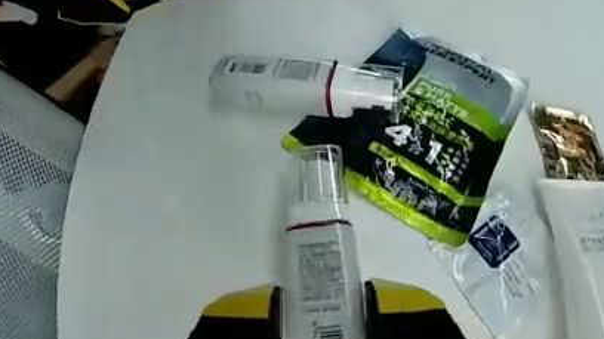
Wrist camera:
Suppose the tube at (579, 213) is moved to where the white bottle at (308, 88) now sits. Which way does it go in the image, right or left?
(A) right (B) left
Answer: B
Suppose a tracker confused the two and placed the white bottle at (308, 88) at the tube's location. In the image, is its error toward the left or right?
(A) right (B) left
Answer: A
